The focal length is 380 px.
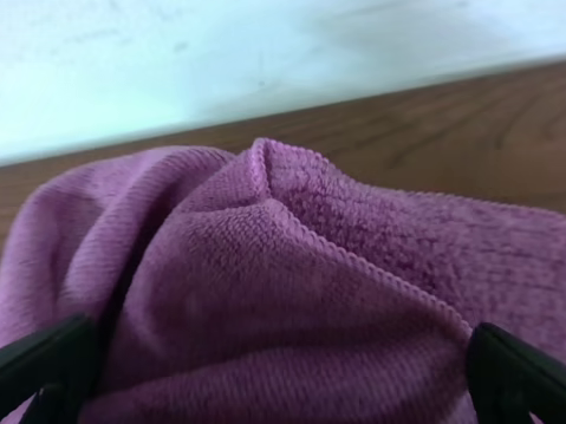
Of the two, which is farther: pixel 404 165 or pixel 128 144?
pixel 128 144

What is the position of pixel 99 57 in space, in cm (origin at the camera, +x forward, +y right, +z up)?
(25.1, -12.1, 10.3)

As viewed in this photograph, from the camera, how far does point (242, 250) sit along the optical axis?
9.6 centimetres

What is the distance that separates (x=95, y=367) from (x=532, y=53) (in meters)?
0.34

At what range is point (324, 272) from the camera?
3.72 inches

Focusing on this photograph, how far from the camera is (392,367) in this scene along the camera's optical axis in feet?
0.31

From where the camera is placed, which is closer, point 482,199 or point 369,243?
point 369,243

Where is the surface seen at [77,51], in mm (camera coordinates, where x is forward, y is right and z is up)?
(247, -135, 105)

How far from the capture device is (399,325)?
0.10 m

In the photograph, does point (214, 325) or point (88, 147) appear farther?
point (88, 147)

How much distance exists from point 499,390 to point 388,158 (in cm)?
20.8

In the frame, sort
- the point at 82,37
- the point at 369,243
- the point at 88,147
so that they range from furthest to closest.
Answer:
1. the point at 88,147
2. the point at 82,37
3. the point at 369,243

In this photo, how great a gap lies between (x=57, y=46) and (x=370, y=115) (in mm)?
218

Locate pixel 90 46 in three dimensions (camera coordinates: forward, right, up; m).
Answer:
(0.247, -0.126, 0.108)

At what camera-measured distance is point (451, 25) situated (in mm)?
268

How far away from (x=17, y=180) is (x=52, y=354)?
27.0 centimetres

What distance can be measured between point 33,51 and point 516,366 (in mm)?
301

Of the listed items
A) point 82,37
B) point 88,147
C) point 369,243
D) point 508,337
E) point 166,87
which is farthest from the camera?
point 88,147

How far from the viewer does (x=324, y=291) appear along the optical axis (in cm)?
9.5

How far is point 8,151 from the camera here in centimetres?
29.2

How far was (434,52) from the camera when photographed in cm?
28.2

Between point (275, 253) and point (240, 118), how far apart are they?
0.21m

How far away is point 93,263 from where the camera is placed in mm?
104
